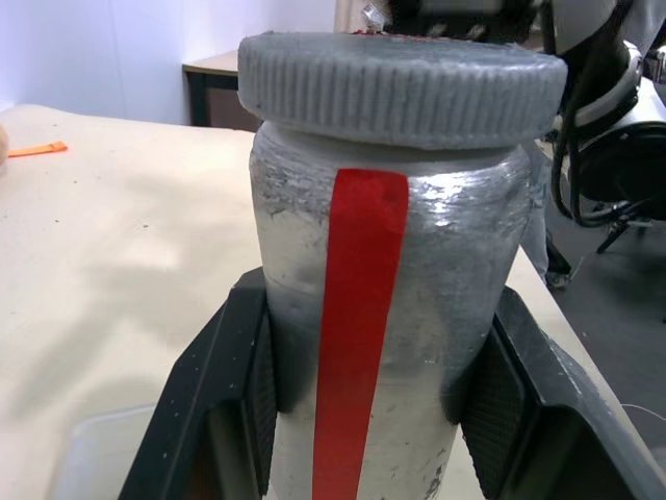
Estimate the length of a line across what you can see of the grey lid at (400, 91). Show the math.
True size ≈ 4.7 cm
Endpoints: (239, 82), (559, 100)
Size in the image = √((559 − 239)² + (100 − 82)²) = 321 px
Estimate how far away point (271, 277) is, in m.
0.068
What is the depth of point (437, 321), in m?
0.061
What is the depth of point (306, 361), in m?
0.067
